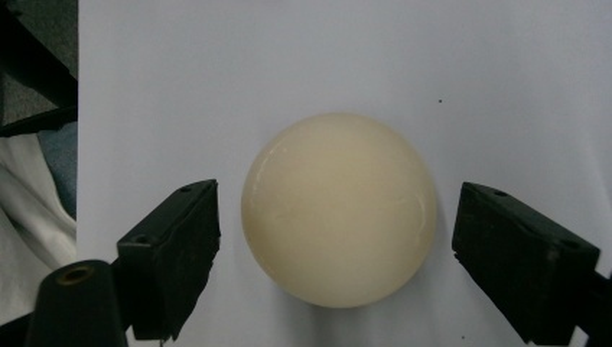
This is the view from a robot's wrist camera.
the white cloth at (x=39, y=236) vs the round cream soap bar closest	the round cream soap bar
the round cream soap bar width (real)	6.2 centimetres
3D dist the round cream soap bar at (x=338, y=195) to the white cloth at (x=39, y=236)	25.3 centimetres
